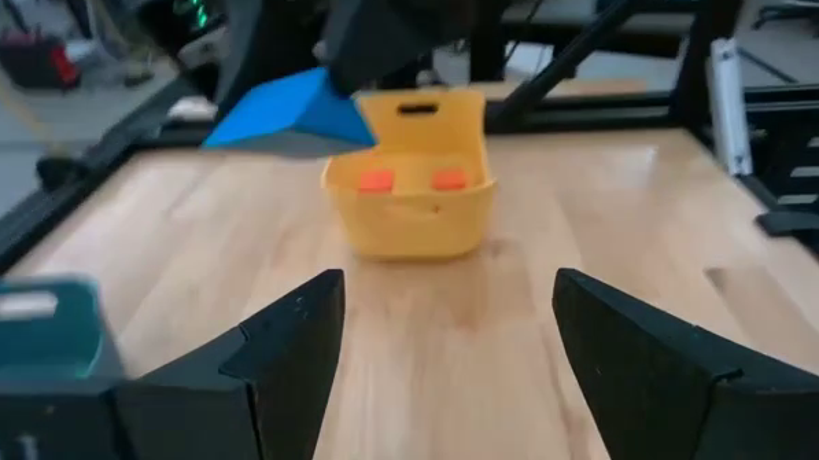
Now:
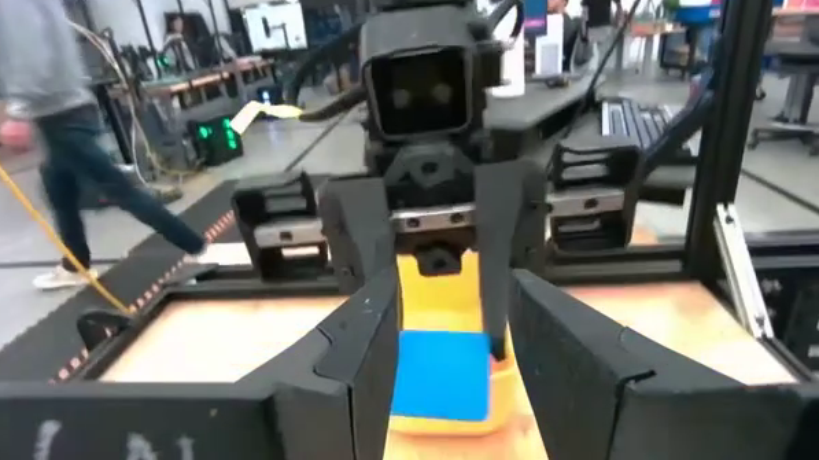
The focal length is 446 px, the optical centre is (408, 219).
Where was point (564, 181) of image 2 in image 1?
moved
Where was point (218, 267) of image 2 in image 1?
[182, 117]
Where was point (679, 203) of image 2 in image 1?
[672, 56]
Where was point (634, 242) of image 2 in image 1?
[617, 90]
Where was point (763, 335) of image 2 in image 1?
[739, 172]
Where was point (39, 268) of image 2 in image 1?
[8, 151]
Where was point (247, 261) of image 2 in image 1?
[214, 112]
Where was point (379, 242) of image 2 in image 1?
moved
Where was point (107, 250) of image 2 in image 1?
[79, 133]
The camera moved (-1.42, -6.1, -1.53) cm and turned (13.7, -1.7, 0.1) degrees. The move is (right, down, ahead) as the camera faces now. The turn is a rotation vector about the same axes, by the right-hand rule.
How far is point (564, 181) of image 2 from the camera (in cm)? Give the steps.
Match in image 1: it moved, so can't triangulate
Estimated depth ≈ 20.5 cm
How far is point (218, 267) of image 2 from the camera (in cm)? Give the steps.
Match in image 1: (182, 117)
Lens distortion: small
Without the rotation = (182, 117) rotated by (-13.7, 1.7, -0.1) degrees = (204, 226)
Disparity in y = 226 - 267 = -41 px
Pixels from centre = 226 - 219 = 7 px
Depth = (focal length * move down - pixels from centre * move ahead) / disparity = (446 * (-6.1) - 7 * (-1.53)) / (-41) = (-2720.6 - (-10.71)) / (-41) = -2709.89 / (-41) = 66.1 cm
